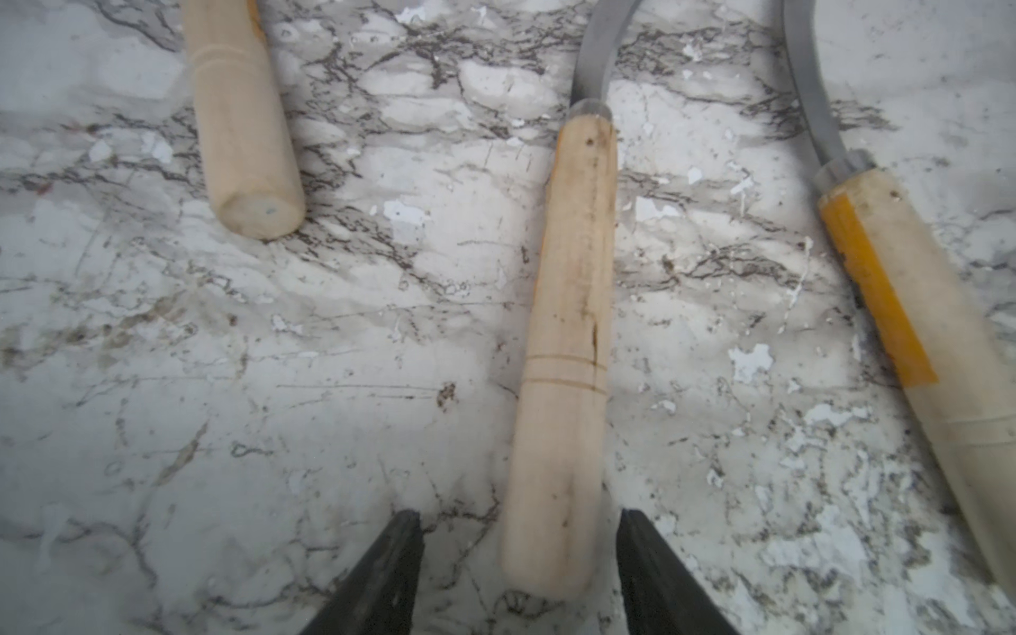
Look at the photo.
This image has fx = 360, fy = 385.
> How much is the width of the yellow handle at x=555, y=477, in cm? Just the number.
2.2
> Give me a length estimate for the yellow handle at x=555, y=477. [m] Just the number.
0.128
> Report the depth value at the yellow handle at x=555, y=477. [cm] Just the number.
8.9
